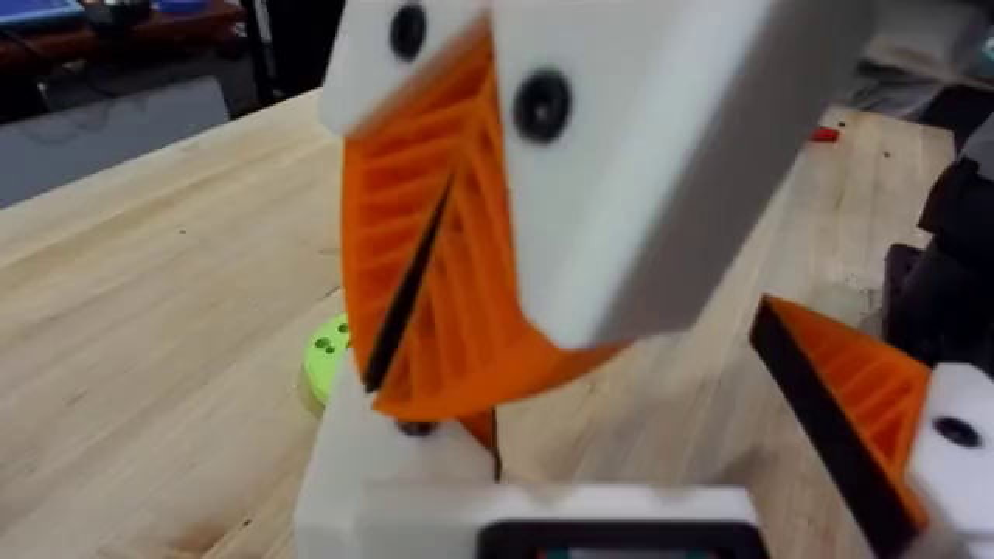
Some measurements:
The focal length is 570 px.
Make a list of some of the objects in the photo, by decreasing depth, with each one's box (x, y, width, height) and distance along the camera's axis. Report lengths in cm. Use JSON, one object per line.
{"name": "red plastic object", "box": [811, 126, 29, 17], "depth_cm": 73.1}
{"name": "lime green plastic disc", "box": [304, 314, 45, 90], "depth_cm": 36.5}

